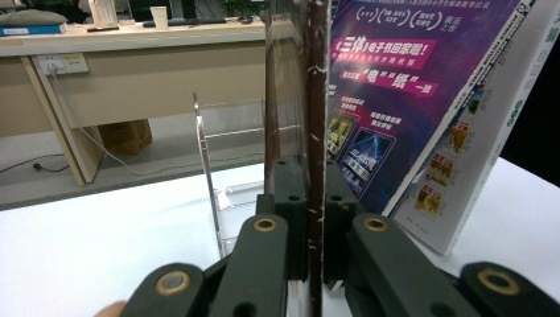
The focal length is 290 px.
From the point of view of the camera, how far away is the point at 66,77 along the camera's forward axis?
1.272 meters

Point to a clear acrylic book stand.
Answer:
(206,173)

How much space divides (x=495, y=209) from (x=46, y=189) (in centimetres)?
187.7

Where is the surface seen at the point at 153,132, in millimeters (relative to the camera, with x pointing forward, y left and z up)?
(2102, 924, 193)

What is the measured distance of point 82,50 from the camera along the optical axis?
1236 millimetres

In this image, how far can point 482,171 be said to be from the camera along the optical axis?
24.2 cm

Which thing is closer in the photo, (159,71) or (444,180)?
(444,180)

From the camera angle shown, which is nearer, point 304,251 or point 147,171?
point 304,251

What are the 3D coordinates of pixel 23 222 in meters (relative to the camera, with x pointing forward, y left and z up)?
(0.350, 0.315, -0.078)

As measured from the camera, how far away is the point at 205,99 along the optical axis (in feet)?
5.050

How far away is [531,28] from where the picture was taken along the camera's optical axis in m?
0.194

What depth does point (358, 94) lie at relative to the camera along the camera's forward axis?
0.273m

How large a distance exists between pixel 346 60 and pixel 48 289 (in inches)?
14.55

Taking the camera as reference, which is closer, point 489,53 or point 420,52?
point 489,53

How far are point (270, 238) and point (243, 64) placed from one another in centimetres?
155.1

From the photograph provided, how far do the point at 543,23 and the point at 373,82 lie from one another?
4.57 inches

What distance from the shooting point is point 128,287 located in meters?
0.271

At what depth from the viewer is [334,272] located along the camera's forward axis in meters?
0.082
